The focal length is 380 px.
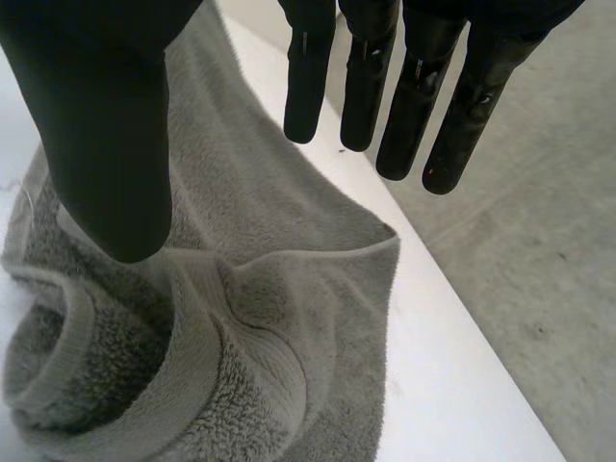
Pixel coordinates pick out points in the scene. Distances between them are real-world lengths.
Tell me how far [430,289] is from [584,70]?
0.408m

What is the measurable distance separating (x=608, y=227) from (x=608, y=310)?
0.383 ft

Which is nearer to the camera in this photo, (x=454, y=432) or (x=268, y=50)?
(x=454, y=432)

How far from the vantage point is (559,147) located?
584mm

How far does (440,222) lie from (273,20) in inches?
22.21

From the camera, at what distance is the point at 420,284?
581mm

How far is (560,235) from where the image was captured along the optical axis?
0.571 meters

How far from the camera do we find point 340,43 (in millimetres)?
890

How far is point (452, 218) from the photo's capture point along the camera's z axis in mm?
678

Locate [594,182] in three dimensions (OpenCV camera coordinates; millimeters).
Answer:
(426, -67, 551)

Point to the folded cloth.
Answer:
[259,318]

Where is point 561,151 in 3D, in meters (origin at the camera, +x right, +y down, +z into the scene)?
(0.398, -0.118, 0.581)

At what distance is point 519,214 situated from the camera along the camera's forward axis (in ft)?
2.003

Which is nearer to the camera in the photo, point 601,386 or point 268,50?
point 601,386

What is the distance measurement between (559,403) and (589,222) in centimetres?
26.9

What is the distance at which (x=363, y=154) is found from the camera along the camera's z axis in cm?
80.2

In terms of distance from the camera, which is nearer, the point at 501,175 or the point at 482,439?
the point at 482,439

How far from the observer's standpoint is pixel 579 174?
1.849 feet
